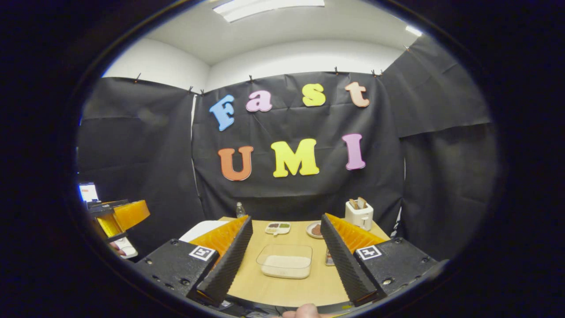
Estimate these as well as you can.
The camera's distance to the surface at (340, 69) comes out to 1088mm.
Seen from the camera, the surface at (204, 148) lies at a depth of 1132mm.
Of the surface at (300, 235) and the surface at (291, 267), the one farther from the camera is the surface at (300, 235).
Between the surface at (295, 266) and the surface at (235, 88), the lens is nearest to the surface at (295, 266).
As the crow flies, the surface at (235, 88) to the surface at (300, 235) is 1474mm.
The camera is separated from the surface at (169, 106) by 911mm.
The estimated distance from the surface at (169, 106) to the surface at (295, 266) is 1649mm.
